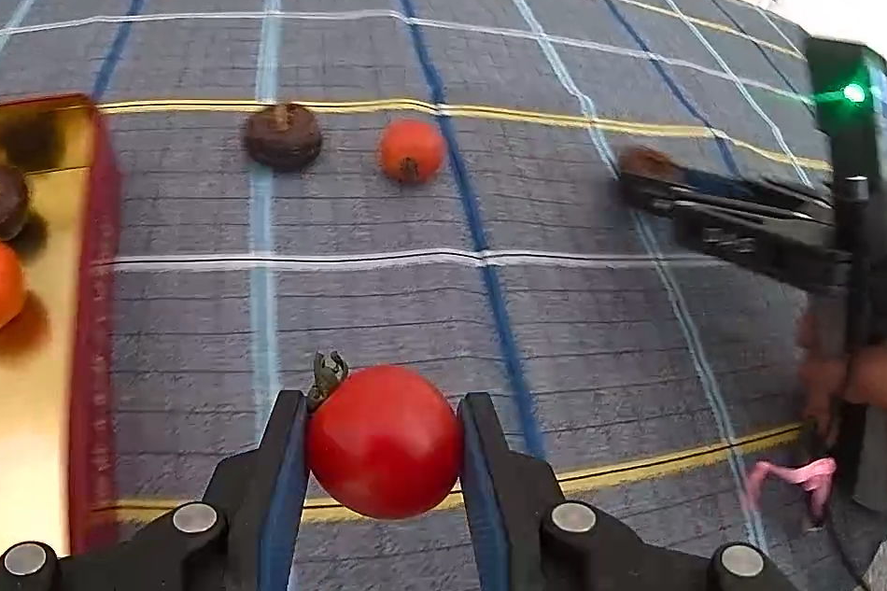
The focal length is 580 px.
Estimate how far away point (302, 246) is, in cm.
26.0
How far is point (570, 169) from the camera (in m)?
0.32
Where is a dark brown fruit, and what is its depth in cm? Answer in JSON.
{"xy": [283, 135], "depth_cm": 27.2}
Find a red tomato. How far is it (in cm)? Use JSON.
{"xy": [387, 435], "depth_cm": 10.0}
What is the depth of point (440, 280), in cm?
25.9
